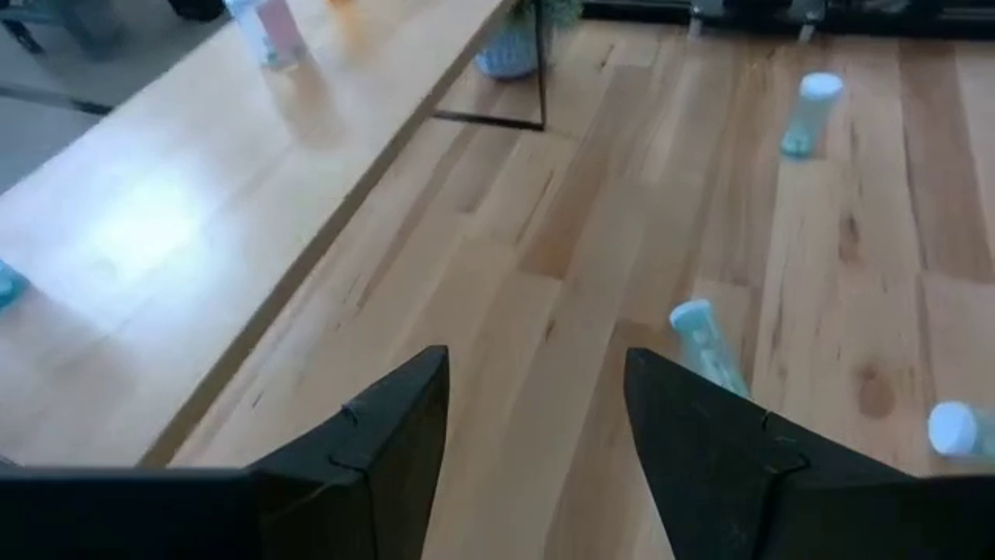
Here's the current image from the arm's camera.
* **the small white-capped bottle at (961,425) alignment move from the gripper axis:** 222 mm right and 98 mm down
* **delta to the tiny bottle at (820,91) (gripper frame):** 222 mm right, 64 mm up and 295 mm forward
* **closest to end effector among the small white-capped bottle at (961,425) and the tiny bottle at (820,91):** the small white-capped bottle
